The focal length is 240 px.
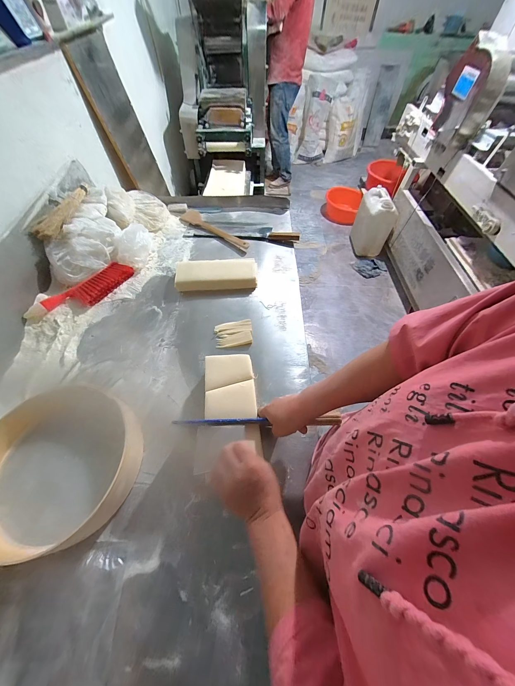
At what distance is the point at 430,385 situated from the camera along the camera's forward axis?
0.720 feet

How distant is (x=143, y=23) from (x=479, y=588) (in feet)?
9.549

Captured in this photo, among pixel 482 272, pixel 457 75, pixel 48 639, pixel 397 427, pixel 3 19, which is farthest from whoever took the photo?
pixel 457 75

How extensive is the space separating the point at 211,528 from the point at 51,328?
688 mm

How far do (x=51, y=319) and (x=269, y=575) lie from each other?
0.816 m

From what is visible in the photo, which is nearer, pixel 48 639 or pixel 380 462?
pixel 380 462

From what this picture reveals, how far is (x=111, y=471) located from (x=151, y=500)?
12.0cm

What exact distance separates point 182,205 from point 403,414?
115.1 centimetres

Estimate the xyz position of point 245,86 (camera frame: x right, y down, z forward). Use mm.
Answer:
(-90, -1953, 1790)

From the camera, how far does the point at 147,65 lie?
1.736 metres

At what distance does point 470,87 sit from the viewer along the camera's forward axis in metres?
1.513

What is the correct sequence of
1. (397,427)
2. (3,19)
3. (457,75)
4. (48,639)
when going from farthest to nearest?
(457,75) → (3,19) → (48,639) → (397,427)

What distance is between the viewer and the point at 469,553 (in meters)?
0.135

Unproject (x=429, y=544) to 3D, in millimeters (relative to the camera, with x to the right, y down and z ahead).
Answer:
(108, 127, 148)

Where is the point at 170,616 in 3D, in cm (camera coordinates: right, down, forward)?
(-14.2, 44.6, 38.3)

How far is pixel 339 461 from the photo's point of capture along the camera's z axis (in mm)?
294

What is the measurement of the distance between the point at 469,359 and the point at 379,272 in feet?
7.816

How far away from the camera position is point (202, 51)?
1553mm

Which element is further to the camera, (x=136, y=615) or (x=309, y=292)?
(x=309, y=292)

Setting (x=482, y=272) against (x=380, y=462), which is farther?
(x=482, y=272)

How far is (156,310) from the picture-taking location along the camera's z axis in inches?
29.45

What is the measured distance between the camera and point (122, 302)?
0.763 meters

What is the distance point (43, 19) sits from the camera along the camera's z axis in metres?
0.665
